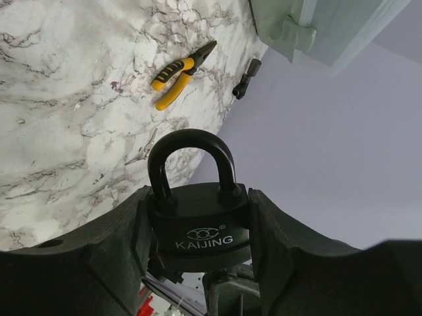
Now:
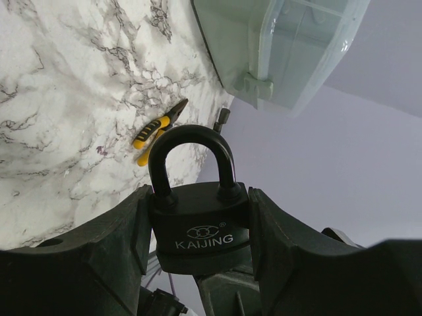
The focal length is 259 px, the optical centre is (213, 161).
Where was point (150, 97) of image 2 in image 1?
[174, 32]
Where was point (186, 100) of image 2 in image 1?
[214, 42]
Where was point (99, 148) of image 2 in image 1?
[113, 84]
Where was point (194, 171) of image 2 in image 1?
[216, 124]
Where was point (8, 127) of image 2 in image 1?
[6, 42]
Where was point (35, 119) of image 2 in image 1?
[38, 37]
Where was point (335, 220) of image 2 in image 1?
[356, 192]
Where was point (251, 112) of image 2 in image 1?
[284, 67]
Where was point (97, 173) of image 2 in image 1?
[111, 111]
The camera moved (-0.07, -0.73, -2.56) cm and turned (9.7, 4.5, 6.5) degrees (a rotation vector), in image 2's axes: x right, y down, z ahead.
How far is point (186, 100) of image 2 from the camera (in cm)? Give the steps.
In image 1: (214, 42)
Lens distortion: small
Without the rotation = (214, 42) rotated by (-9.7, -4.5, -6.5) degrees = (184, 93)
Disparity in y = 93 - 100 = -7 px, too small to triangulate
Estimated depth ~ 47.1 cm
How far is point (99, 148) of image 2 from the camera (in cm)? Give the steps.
In image 1: (113, 84)
Lens distortion: small
Without the rotation = (113, 84) rotated by (-9.7, -4.5, -6.5) degrees = (87, 141)
Disparity in x = 87 - 99 = -12 px
Pixels from centre = 87 - 213 = -126 px
Depth = (focal length * move right - pixels from centre * move ahead) / disparity = (259 * (-0.07) - (-126) * (-2.56)) / (-12) = (-18.13 - 322.56) / (-12) = -340.69 / (-12) = 28.4 cm
